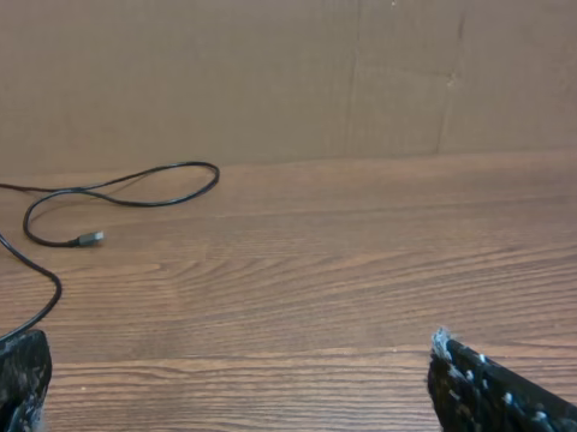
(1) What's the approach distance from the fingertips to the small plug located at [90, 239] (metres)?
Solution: ~0.304 m
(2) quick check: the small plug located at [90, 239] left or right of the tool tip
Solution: left
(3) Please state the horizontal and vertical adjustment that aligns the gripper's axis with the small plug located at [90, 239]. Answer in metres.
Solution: left: 0.170 m, down: 0.140 m
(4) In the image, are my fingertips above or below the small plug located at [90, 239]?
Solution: below
